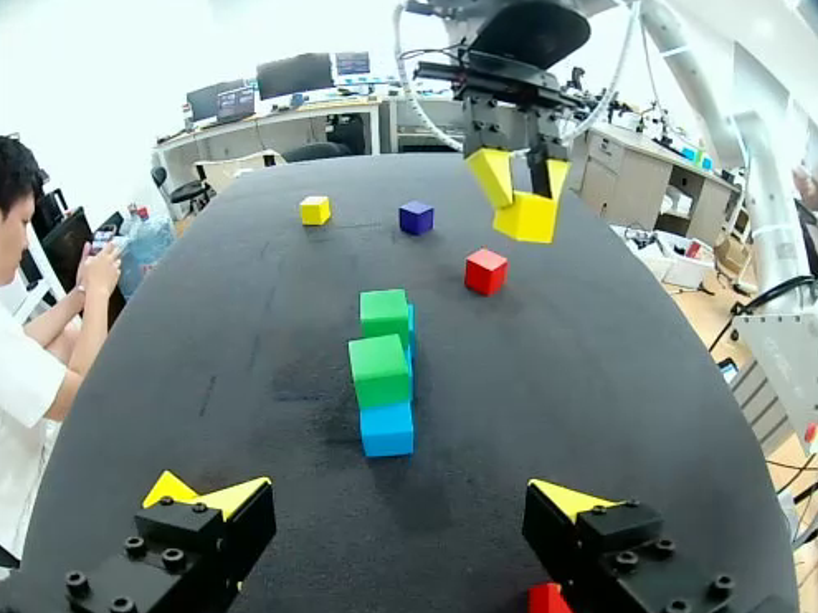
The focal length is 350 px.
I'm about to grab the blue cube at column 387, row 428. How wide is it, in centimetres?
3.0 centimetres.
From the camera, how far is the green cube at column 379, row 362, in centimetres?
19.5 centimetres.
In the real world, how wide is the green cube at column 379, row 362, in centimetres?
3.1 centimetres.
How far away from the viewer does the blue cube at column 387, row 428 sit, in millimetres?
201 millimetres.
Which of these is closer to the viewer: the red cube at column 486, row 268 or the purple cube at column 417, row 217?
The red cube.
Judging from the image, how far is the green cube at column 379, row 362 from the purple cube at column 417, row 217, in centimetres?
26.1 centimetres.
